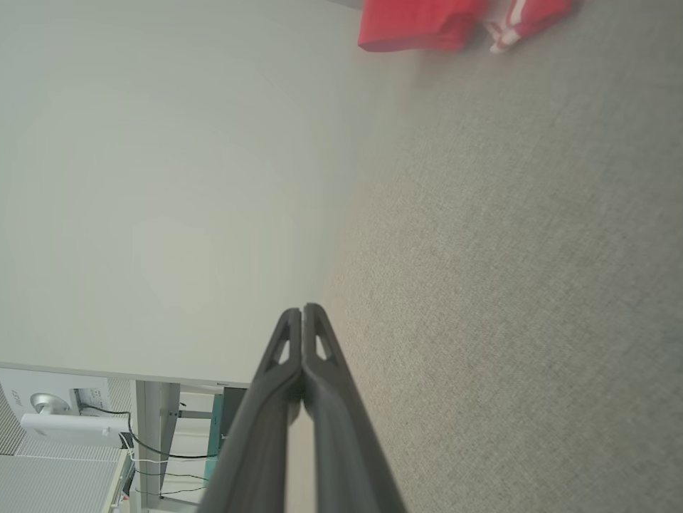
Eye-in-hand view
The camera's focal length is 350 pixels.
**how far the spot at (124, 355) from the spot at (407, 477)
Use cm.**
93.3

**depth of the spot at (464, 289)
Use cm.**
20.7

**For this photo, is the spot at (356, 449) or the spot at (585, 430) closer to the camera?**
spot at (356, 449)

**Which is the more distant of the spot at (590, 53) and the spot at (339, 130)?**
spot at (339, 130)

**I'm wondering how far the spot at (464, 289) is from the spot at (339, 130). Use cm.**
60.4

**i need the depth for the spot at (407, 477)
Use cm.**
22.6

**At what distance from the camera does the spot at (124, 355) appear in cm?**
88.8

